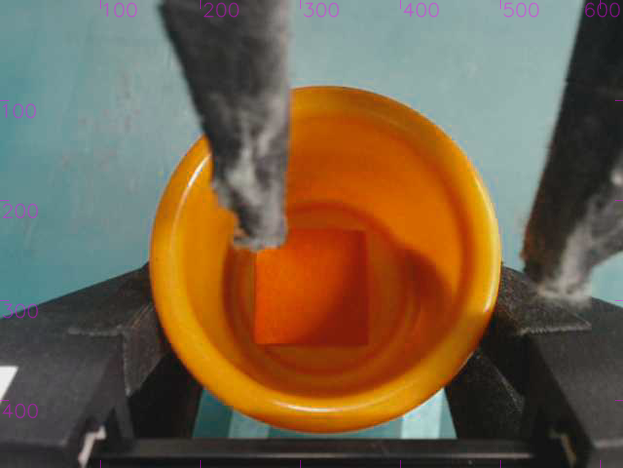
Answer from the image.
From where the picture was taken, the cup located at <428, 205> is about 11 centimeters away.
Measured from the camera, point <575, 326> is 9 centimeters away.
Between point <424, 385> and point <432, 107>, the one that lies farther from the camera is point <432, 107>.
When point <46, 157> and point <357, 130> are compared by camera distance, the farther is point <46, 157>.
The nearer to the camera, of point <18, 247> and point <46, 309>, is point <46, 309>.
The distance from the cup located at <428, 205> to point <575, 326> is 3 centimeters.
